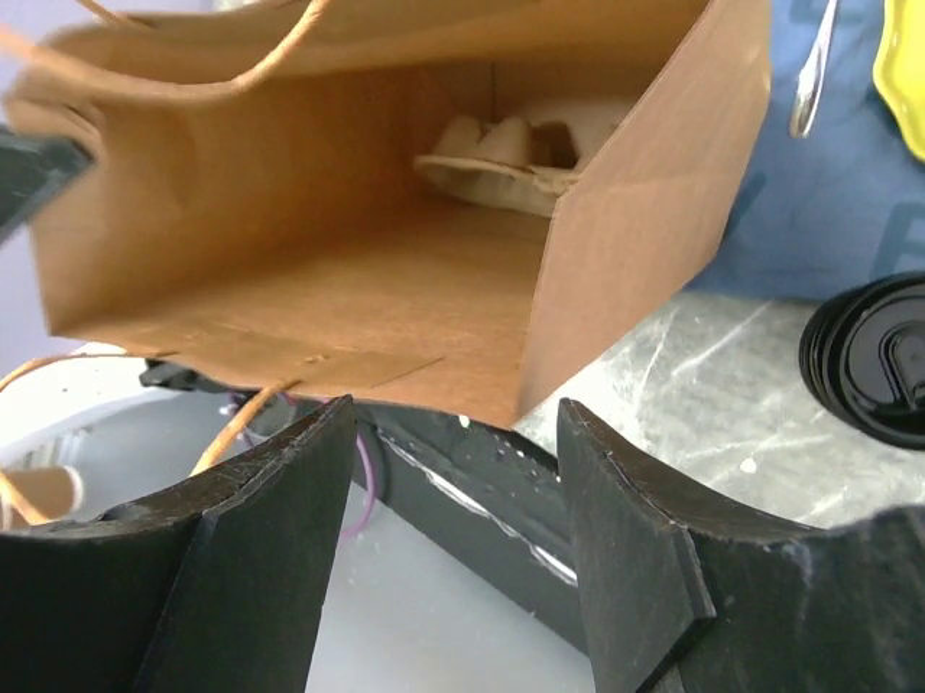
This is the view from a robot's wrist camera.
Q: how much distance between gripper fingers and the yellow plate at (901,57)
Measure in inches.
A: around 15.0 inches
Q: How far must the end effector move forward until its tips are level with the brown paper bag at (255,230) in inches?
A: around 6.7 inches
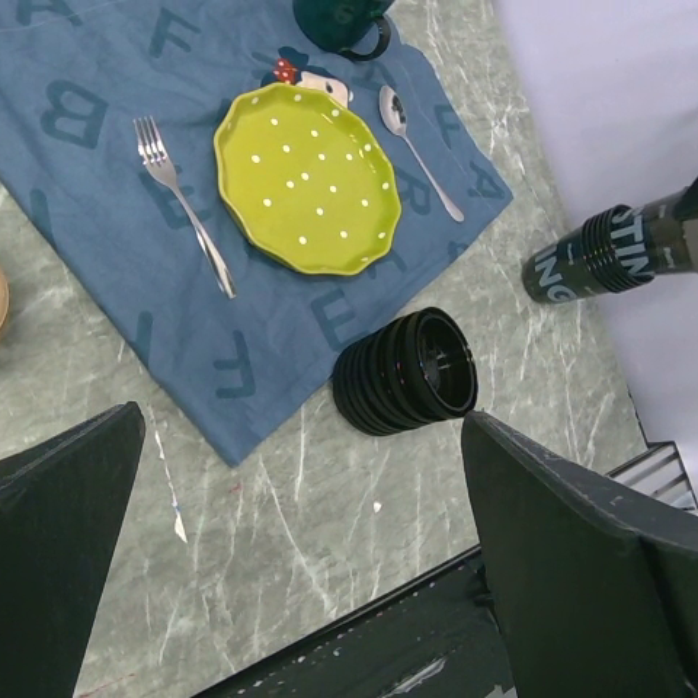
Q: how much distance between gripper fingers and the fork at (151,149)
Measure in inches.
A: around 15.9 inches
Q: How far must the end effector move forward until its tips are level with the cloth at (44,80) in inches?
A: around 14.4 inches
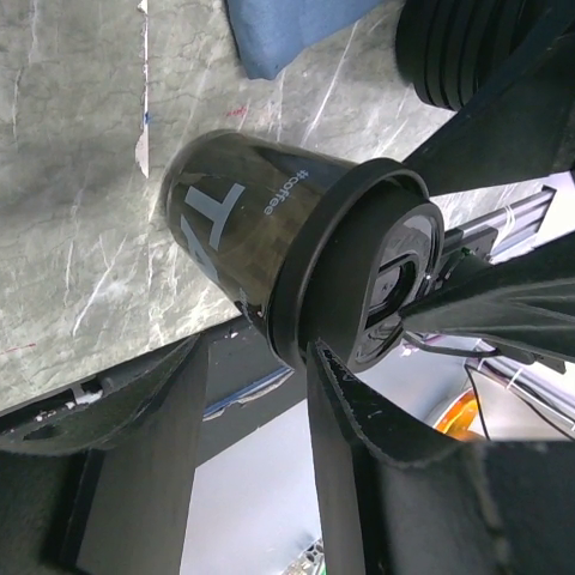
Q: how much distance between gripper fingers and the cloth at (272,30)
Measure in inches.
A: around 5.3 inches
